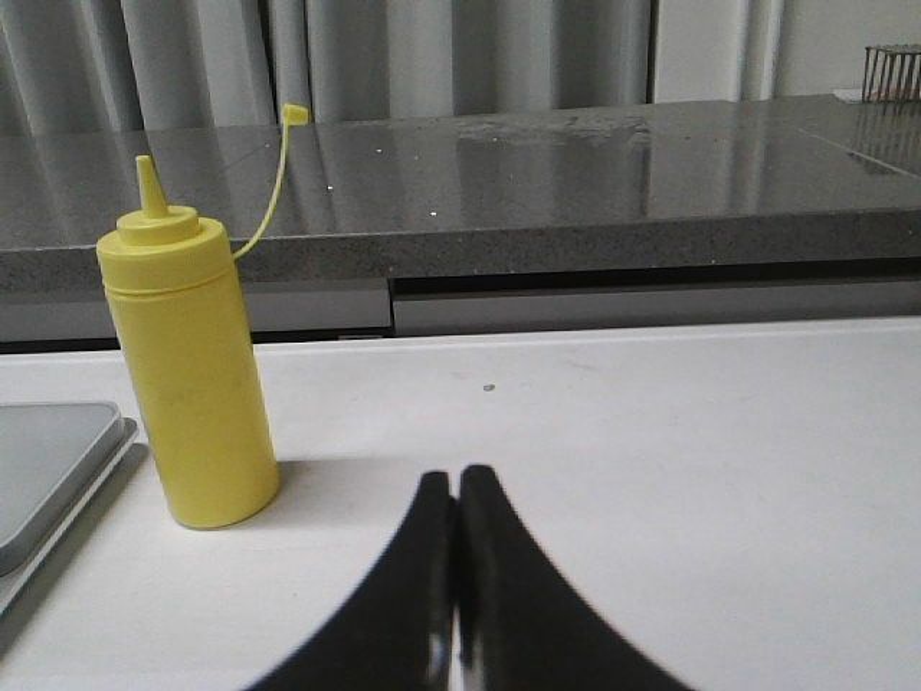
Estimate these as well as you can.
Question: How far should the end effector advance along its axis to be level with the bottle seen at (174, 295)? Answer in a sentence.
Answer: The forward distance from the fingertips along the approach axis to the bottle seen at (174, 295) is 22.2 cm.

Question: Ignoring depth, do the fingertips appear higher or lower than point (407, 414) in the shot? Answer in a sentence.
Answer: In the shot, the fingertips appear lower than point (407, 414).

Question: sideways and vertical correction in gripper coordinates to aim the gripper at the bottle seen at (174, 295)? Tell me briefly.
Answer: You'd move 13.8 cm to the left and 3.3 cm down.

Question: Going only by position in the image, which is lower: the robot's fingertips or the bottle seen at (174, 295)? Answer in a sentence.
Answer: The robot's fingertips are lower in the image.

